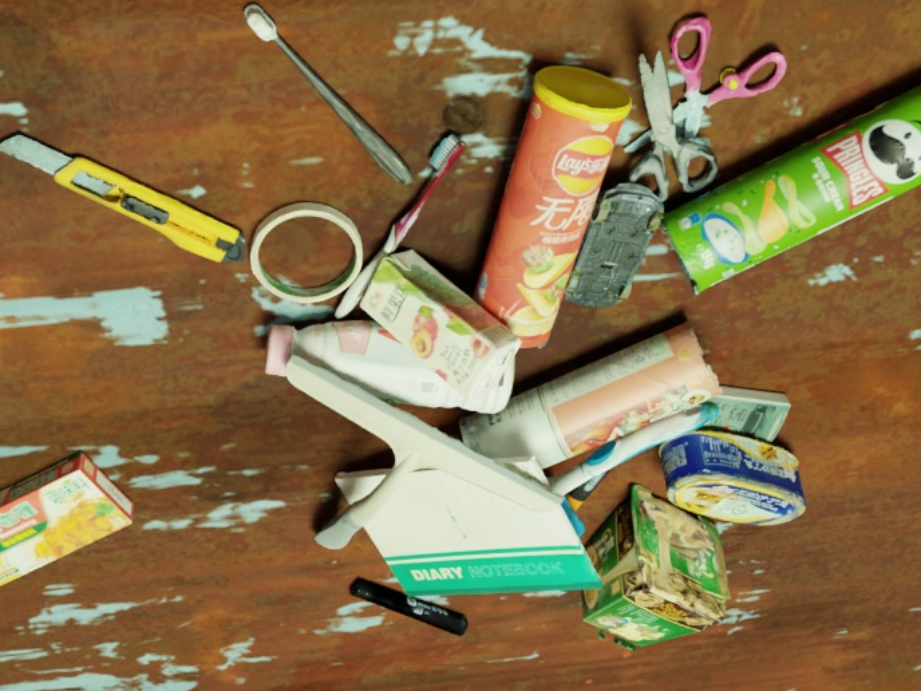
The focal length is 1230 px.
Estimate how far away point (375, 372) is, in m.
0.959
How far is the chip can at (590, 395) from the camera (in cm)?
104.8
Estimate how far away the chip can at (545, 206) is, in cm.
92.2
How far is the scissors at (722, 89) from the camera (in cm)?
90.9
